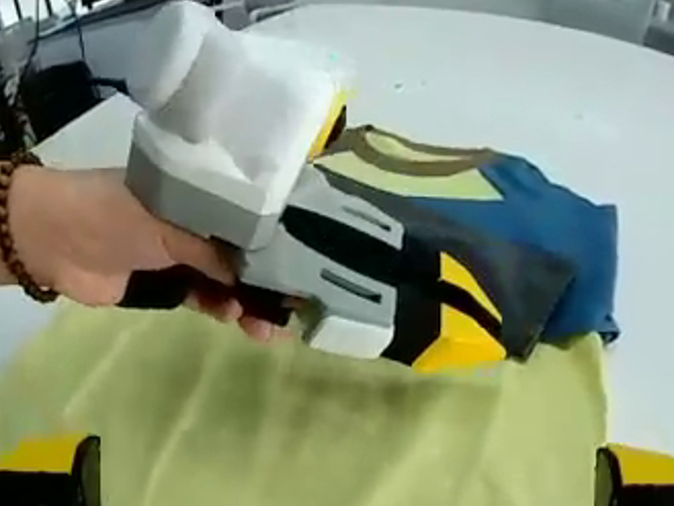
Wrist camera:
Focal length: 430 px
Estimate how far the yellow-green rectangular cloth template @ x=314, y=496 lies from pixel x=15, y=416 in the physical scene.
7.8 in.
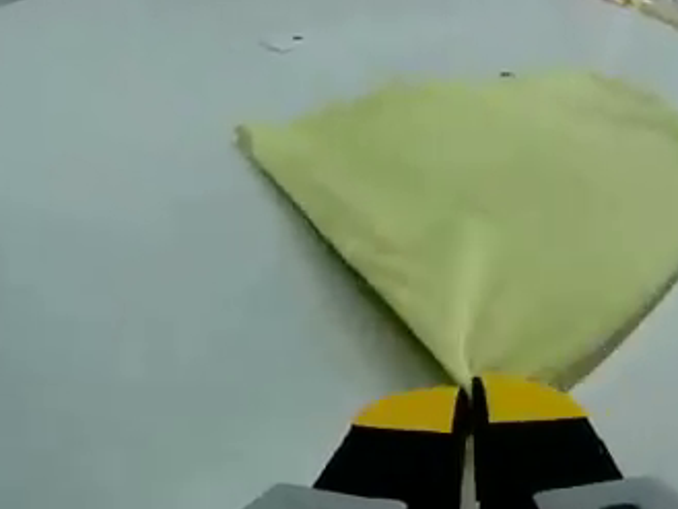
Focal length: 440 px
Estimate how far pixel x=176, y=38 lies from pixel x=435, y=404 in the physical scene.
16.6 in.
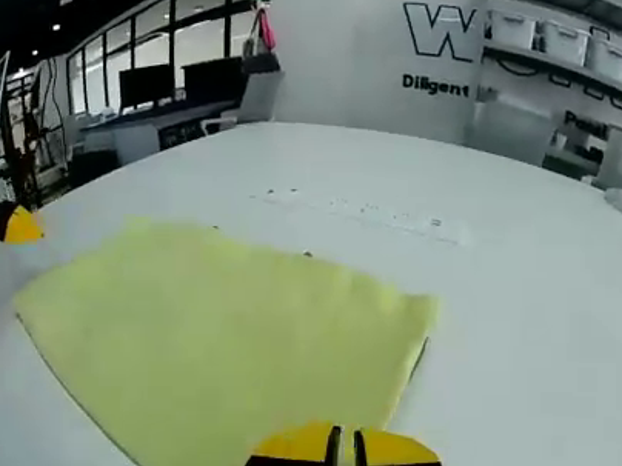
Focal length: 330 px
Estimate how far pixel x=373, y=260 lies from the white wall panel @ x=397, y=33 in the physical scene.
100.1 in.
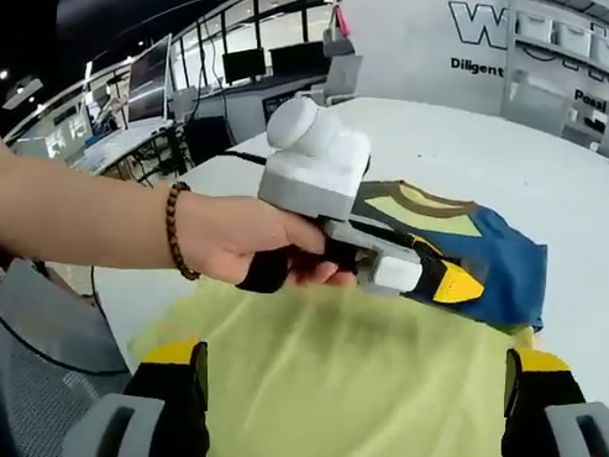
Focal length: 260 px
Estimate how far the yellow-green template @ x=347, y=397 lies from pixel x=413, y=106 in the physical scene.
39.0 in.
